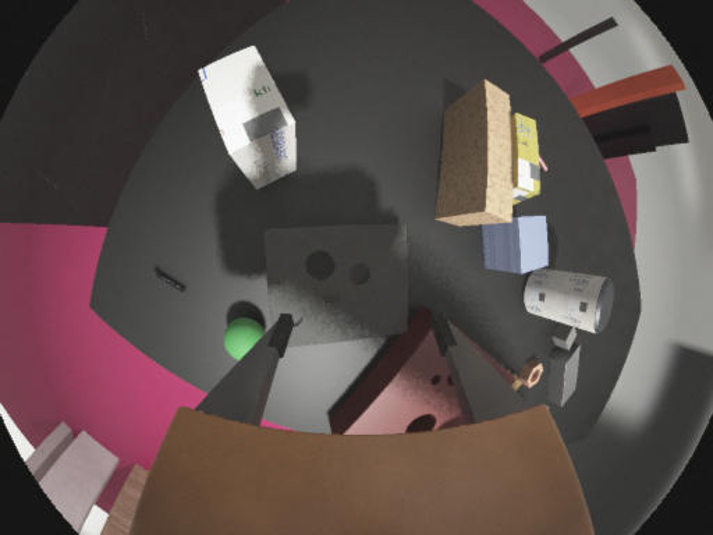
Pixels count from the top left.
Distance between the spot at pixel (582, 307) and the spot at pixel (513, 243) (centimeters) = 11.9
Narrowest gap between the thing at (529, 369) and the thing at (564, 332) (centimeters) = 6.0
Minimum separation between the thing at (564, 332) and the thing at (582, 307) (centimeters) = 8.9
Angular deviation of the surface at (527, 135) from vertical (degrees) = 69
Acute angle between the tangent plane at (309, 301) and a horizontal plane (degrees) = 0
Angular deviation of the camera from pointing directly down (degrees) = 14
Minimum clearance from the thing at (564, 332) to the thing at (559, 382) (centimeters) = 1.2
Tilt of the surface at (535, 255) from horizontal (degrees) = 0
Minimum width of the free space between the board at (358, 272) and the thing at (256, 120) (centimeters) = 3.7
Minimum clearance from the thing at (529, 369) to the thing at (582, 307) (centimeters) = 8.9
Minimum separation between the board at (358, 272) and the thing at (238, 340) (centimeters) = 0.7
